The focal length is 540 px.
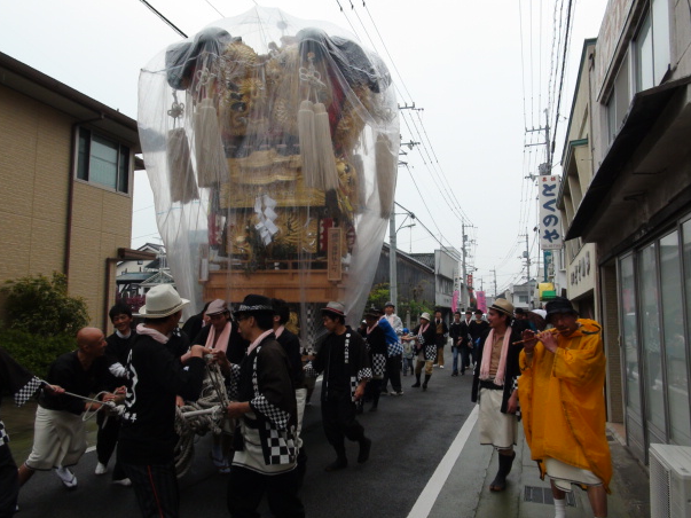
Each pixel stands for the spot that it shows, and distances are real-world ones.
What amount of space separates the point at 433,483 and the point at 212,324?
2833 millimetres

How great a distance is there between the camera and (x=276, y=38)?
7.05 metres

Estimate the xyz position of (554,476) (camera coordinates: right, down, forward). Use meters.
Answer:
(1.57, 1.64, 4.12)

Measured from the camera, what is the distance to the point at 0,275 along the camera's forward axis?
37.0 ft

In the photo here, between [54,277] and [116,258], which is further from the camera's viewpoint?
[116,258]

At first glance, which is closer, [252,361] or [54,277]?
[252,361]

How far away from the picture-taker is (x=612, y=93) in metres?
7.99

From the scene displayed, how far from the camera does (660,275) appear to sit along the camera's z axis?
5.08m

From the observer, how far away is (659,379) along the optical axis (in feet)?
17.8

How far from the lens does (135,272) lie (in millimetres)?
35650

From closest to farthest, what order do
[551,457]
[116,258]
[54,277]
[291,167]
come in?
[551,457] < [291,167] < [54,277] < [116,258]

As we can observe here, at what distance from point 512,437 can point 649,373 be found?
1825 mm

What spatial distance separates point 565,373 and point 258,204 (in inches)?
157

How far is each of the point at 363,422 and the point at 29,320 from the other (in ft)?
23.9

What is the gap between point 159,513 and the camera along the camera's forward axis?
339cm

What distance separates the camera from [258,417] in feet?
11.7

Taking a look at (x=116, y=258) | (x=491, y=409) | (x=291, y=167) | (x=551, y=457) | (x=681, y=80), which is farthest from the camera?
(x=116, y=258)

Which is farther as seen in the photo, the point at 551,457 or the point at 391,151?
the point at 391,151

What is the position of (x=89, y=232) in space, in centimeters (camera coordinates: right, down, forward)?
(-640, -68, 1360)

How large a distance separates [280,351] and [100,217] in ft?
39.1

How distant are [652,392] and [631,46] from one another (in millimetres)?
3981

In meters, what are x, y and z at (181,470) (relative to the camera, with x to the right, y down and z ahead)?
(-1.59, 2.05, 5.31)

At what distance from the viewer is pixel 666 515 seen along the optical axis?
3034 millimetres
